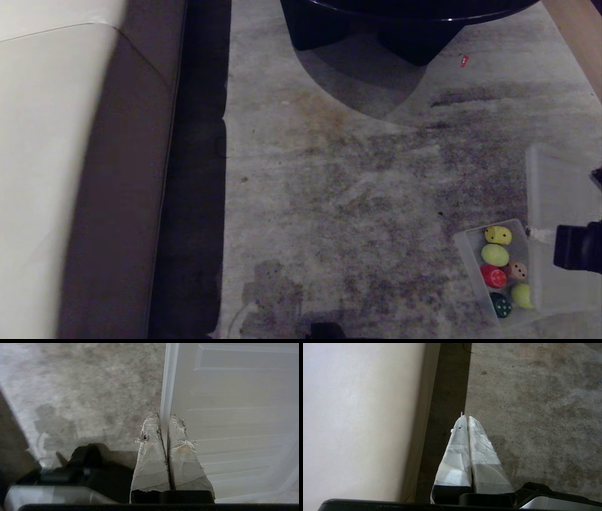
Along the camera's viewing axis, the point at <525, 349> is 70.8 centimeters out.
Between the point at <419, 496> and the point at <305, 386>, the one that comes first in depth is the point at <305, 386>.
The camera is separated from the pale sofa @ <361, 412> by 19.6 centimeters.
Looking at the point at <359, 477> and the point at <566, 425>, what sits nearer the lens is the point at <359, 477>.
From where the picture was taken, the point at <506, 354> is about 70.0 centimeters away.
